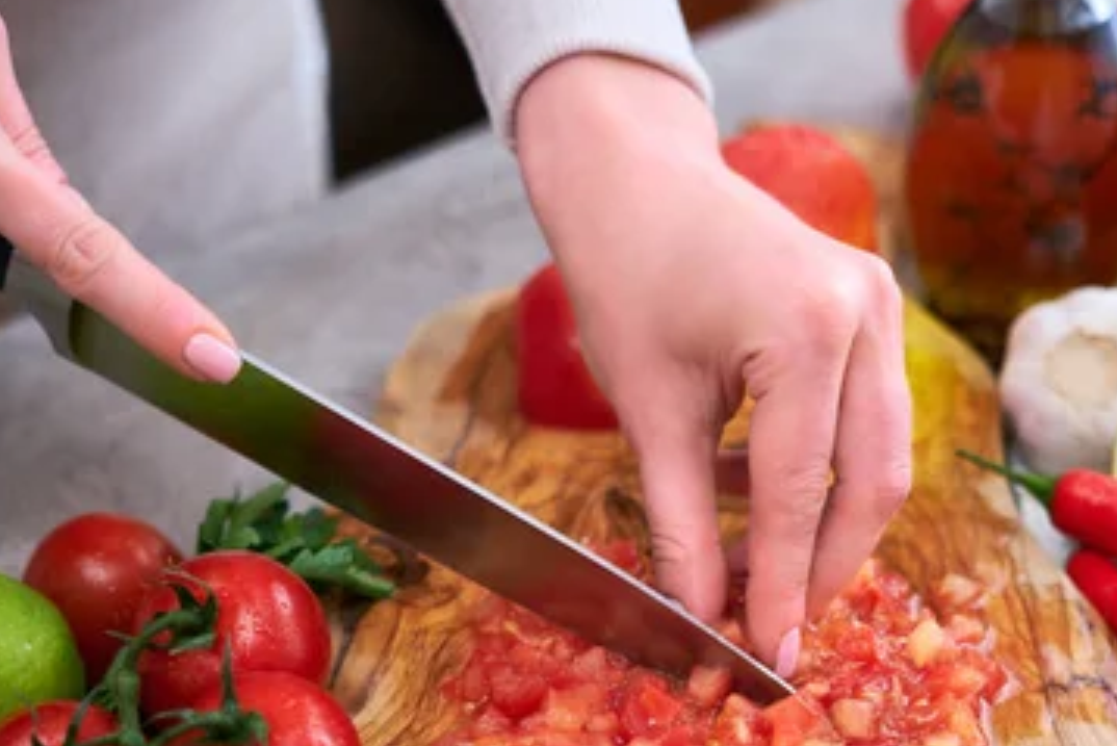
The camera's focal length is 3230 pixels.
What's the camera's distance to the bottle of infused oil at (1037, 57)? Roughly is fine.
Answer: 93 cm
